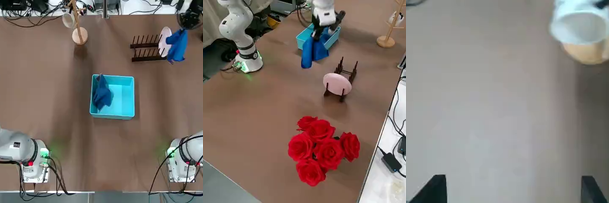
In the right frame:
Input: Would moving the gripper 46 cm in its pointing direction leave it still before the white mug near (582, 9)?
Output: no
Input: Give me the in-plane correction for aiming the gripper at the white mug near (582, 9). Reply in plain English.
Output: Depth aside, aligning with the white mug near (582, 9) needs a move of 8.4 cm to the right and 16.5 cm up.
